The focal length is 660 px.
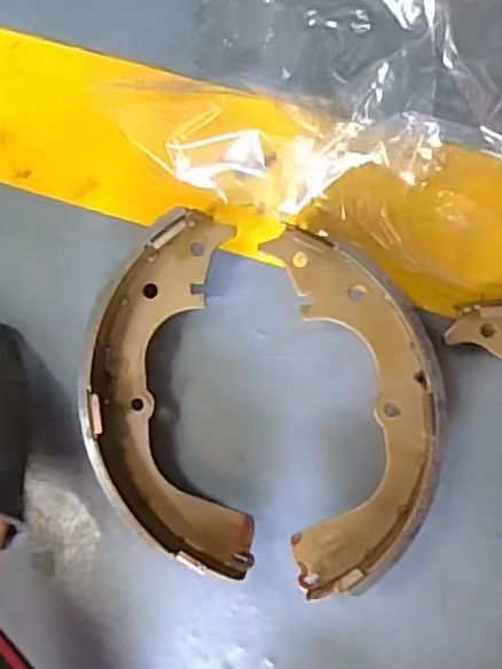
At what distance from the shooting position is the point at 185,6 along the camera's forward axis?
451mm

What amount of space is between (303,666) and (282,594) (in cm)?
5.4

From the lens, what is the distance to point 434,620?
1.470 ft

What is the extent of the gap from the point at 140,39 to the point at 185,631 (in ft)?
1.39

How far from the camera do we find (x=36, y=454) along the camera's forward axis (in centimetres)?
49.1

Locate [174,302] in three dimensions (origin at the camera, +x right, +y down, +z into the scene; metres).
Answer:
(-0.051, -0.021, 0.442)

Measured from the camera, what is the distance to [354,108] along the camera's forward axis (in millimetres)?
416

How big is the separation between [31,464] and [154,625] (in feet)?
0.49

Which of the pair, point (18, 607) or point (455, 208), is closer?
point (455, 208)

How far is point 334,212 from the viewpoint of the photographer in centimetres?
42.1

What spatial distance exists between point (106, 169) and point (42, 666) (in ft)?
1.22

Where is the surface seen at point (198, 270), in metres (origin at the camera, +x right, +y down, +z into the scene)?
(-0.035, -0.043, 0.438)

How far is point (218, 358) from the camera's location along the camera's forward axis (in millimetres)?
465

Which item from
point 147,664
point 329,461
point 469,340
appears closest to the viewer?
point 469,340

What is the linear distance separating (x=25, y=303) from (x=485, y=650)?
40.3 cm

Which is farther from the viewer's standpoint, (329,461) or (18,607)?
(18,607)

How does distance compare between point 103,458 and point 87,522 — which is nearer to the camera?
point 103,458

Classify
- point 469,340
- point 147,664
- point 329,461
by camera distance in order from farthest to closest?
point 147,664 → point 329,461 → point 469,340

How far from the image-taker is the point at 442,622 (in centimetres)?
44.7

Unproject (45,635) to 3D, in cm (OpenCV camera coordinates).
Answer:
(-15.5, 22.6, 50.2)

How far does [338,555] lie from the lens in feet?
1.42

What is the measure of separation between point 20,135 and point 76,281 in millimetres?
112

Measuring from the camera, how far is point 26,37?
473 mm
